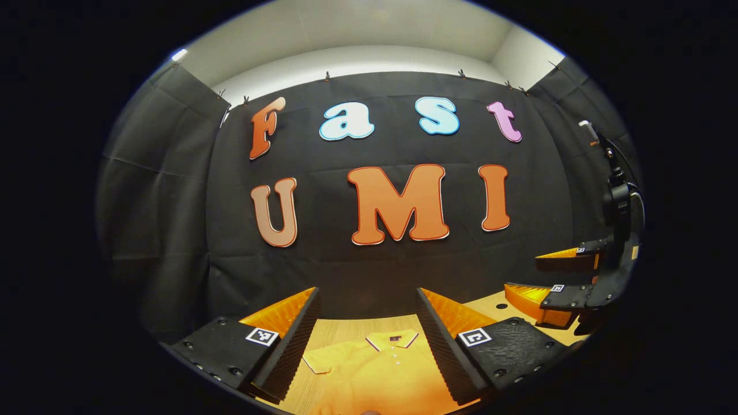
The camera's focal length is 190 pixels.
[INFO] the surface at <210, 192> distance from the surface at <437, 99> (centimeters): 126.8
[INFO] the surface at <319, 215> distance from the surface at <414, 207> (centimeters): 35.8
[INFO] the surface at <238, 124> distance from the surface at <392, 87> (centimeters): 86.2
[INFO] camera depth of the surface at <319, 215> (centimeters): 67.8
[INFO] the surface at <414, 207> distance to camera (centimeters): 67.0
